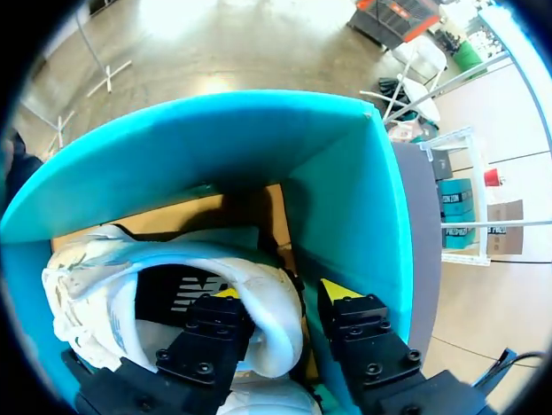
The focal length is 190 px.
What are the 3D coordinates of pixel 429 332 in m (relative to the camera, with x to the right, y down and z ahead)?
(0.362, 0.301, 0.255)

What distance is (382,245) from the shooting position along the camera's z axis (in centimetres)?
6.6

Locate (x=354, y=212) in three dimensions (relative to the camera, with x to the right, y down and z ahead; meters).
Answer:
(0.036, 0.002, 0.080)

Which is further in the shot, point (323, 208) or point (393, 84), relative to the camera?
point (393, 84)

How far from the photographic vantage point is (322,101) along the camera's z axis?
5.3 cm

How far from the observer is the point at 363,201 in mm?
72

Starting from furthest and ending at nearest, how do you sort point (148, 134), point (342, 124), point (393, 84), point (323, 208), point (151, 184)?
point (393, 84) > point (323, 208) > point (151, 184) > point (342, 124) > point (148, 134)

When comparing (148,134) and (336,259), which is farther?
(336,259)

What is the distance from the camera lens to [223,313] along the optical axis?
0.230 ft

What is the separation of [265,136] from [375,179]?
4.5 cm

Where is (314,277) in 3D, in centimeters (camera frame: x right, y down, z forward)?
(3.1, 5.7, 14.3)

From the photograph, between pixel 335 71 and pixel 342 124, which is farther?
pixel 335 71

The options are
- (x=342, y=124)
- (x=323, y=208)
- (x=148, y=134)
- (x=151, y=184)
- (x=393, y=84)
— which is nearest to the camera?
(x=148, y=134)

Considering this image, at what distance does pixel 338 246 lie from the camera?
100mm

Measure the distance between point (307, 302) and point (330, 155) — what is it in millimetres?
146

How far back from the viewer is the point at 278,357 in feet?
0.191

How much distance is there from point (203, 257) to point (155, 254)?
26mm

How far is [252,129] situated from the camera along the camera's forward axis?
0.061 meters

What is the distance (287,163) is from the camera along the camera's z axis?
0.113 meters

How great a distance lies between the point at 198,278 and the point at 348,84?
1.678m

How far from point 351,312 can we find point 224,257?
6.3 centimetres

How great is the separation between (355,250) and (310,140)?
5.7 cm

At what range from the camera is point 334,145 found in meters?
0.083
